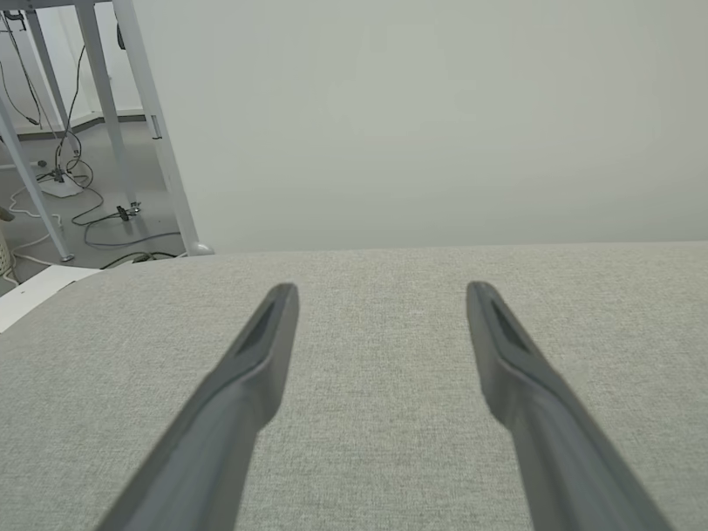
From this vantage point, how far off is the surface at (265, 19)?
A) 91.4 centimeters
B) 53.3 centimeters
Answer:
B
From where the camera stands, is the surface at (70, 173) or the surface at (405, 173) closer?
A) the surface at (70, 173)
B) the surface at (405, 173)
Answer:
B
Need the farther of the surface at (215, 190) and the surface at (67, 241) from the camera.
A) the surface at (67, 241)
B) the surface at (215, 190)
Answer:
A
